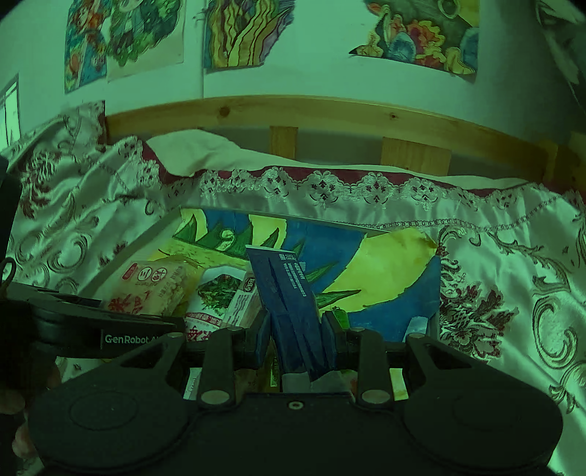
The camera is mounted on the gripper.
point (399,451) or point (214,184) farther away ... point (214,184)
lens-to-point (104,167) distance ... 36.0 cm
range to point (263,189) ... 37.7 cm
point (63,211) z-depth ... 33.0 cm
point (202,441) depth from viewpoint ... 4.2 cm
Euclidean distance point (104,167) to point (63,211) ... 10.6 cm
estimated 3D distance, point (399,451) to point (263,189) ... 36.7 cm
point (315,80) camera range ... 42.5 cm
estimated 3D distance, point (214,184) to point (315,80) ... 26.2 cm
